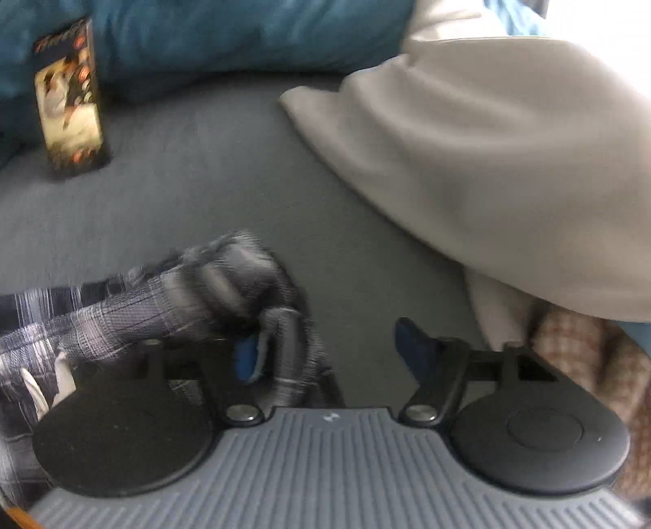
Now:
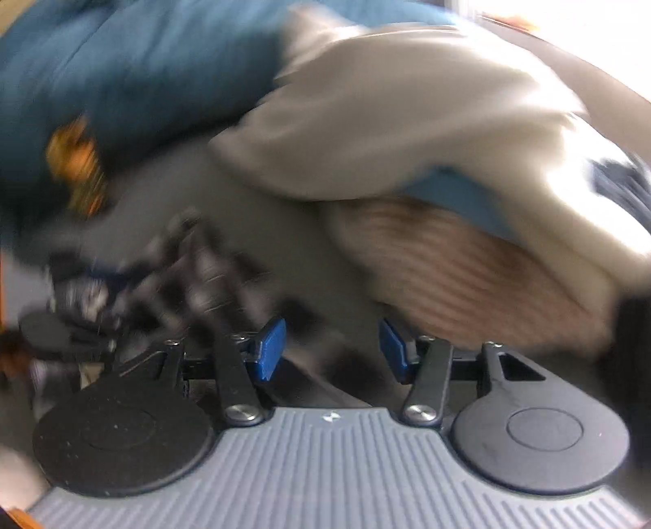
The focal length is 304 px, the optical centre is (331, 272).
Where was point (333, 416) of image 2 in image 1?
on the gripper
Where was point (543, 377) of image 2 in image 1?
on the gripper
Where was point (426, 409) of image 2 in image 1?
on the gripper
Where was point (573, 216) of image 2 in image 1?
out of view
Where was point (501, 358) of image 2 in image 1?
on the gripper
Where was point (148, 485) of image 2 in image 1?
on the gripper
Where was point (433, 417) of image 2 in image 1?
on the gripper
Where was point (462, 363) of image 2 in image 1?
on the gripper
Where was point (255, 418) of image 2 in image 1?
on the gripper
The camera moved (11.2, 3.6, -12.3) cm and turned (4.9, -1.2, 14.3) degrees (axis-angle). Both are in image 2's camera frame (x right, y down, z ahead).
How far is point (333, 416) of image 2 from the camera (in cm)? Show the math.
Match in image 1: it moves with the camera, so can't triangulate
Depth by eye ~ 6.1 cm
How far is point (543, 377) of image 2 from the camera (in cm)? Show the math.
Match in image 1: it moves with the camera, so can't triangulate
Depth by eye ~ 6.8 cm
